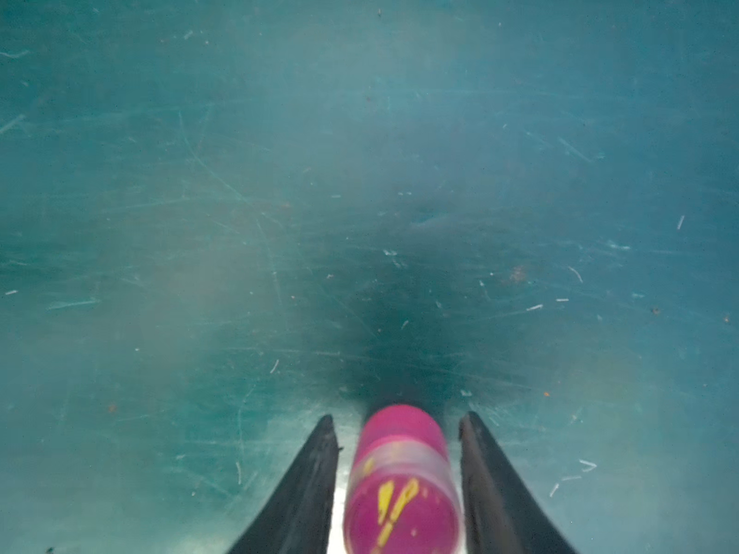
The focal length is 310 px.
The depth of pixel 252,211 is thirteen centimetres.
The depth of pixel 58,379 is thirteen centimetres.
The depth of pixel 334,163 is thirteen centimetres.
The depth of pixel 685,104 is twelve centimetres.
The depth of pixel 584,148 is twelve centimetres.
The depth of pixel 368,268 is thirteen centimetres.
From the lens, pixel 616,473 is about eleven centimetres away.
